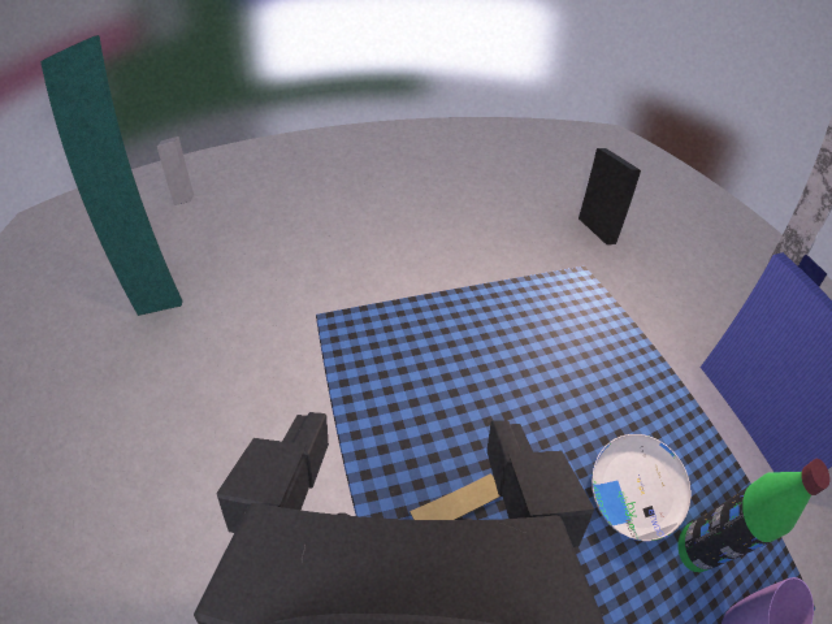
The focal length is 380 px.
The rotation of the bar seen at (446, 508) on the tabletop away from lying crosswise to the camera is 26 degrees.
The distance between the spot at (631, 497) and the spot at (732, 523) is 13.7 centimeters.
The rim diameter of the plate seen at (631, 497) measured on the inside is 14.0 centimeters.
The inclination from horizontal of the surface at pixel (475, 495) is 0 degrees.
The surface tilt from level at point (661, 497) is 0 degrees.
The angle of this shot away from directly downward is 46 degrees.
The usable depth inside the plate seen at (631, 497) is 1.2 centimeters.
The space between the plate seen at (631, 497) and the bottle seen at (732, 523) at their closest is 1.1 centimeters.
